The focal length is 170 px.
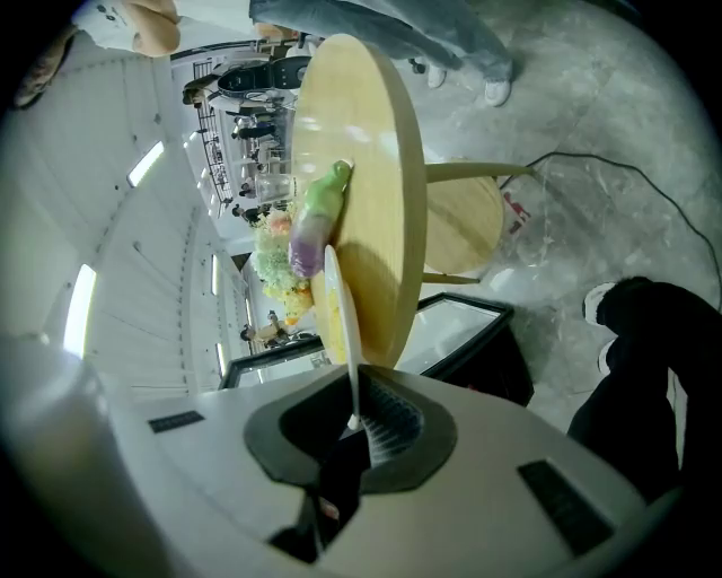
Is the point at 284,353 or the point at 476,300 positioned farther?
the point at 476,300

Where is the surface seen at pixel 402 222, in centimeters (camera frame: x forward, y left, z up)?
(7.2, -1.9, 2.8)

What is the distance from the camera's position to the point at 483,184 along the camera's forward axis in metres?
0.332

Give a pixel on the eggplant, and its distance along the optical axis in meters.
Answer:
(310, 227), 0.142 meters

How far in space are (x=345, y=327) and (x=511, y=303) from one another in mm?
781

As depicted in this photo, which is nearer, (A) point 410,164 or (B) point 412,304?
(A) point 410,164

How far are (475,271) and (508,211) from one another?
0.295m

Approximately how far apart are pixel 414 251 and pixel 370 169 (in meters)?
0.052

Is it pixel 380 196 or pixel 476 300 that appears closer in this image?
pixel 380 196

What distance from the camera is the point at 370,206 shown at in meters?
0.091

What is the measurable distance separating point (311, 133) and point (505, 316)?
0.774m

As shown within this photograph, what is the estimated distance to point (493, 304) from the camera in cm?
62.4

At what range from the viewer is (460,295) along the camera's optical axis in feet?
2.575

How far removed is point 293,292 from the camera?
40.0 cm

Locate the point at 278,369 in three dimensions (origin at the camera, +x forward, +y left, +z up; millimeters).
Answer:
(493, 266, -277)

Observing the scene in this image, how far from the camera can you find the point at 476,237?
1.324ft

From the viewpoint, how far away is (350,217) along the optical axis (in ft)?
0.417

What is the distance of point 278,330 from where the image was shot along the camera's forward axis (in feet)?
8.408
